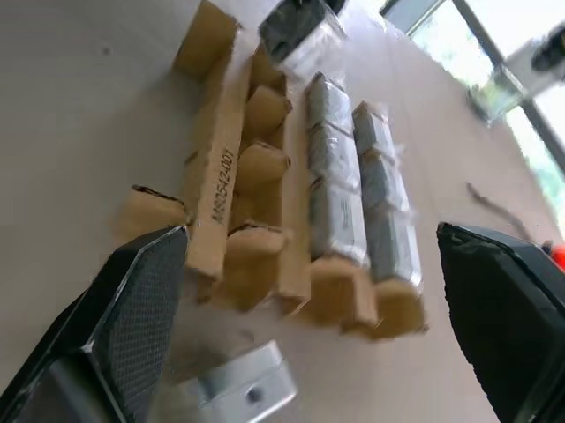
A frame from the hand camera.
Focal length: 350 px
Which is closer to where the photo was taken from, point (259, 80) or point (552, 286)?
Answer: Point (552, 286)
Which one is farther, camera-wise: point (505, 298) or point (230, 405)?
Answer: Point (230, 405)
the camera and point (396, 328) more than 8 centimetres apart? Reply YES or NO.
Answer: YES
